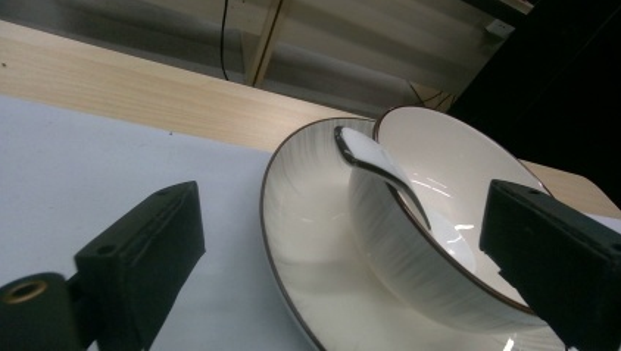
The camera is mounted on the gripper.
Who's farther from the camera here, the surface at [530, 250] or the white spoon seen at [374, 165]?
The white spoon seen at [374, 165]

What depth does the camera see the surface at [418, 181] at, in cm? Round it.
19 centimeters

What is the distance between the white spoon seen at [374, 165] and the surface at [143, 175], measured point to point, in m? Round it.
0.13 meters

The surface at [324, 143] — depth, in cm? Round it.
21 centimeters

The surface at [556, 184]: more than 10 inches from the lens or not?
Yes

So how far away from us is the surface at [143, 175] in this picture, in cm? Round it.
17 centimeters

